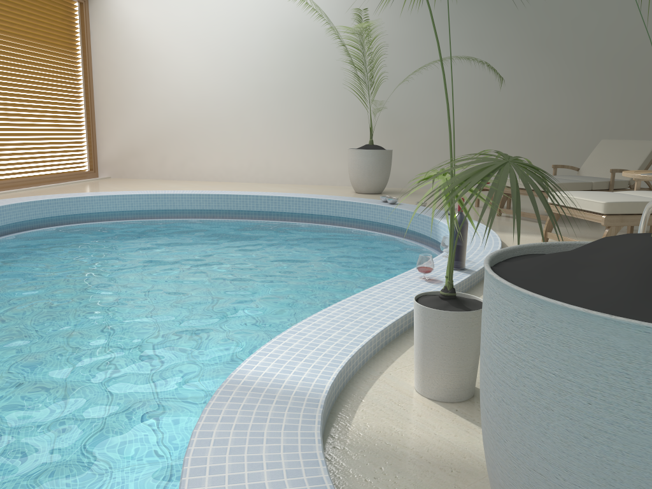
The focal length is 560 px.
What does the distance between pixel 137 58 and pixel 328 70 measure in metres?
3.24

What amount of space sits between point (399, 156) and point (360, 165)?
132 cm

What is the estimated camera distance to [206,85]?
9.40 metres

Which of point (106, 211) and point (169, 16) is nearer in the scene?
point (106, 211)

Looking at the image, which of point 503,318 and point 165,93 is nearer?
point 503,318

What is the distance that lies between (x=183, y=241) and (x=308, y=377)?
13.8 ft

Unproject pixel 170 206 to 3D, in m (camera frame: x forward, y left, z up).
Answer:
(7.15, 1.97, 0.48)

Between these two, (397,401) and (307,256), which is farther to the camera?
(307,256)

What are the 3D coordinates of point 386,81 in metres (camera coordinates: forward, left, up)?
(8.98, -0.97, 2.59)

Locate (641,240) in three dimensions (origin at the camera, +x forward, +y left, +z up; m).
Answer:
(1.01, -0.57, 0.01)

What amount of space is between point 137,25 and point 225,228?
4.84 meters

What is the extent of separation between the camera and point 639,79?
8.45 meters

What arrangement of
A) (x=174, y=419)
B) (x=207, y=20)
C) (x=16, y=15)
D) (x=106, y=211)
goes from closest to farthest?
1. (x=174, y=419)
2. (x=106, y=211)
3. (x=16, y=15)
4. (x=207, y=20)

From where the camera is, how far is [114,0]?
9.35 metres

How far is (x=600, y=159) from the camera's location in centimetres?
672

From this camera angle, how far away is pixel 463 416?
1.81m

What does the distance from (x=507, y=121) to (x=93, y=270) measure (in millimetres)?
6712

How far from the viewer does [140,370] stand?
2.71 metres

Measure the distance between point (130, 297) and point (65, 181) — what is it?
604 cm

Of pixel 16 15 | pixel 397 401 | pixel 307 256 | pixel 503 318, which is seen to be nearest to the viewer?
pixel 503 318

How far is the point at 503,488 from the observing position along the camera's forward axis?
102cm

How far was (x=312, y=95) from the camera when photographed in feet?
30.1

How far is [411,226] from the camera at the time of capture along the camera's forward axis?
601 cm
